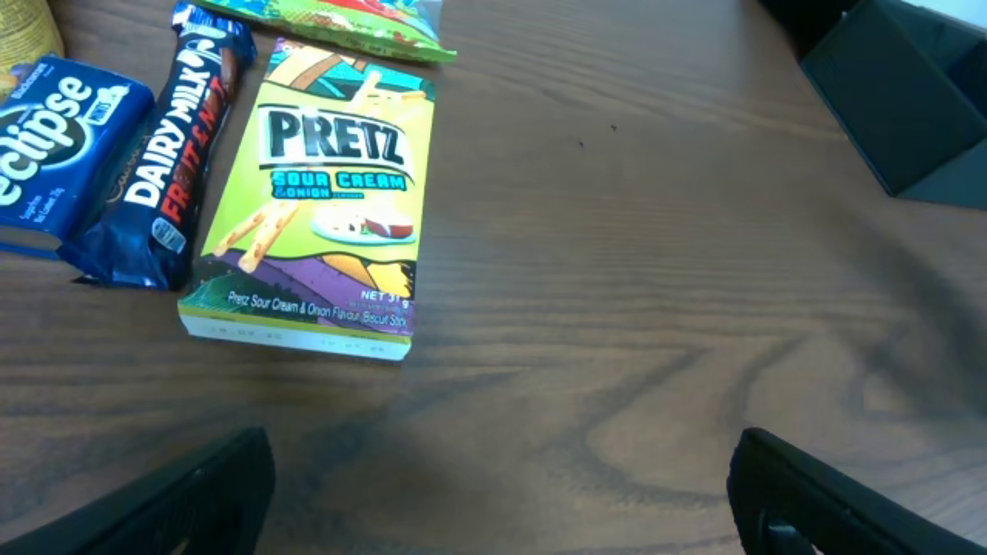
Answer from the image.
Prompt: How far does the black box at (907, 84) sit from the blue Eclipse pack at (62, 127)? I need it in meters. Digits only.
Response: 0.575

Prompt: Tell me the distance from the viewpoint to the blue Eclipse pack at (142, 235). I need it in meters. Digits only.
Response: 0.168

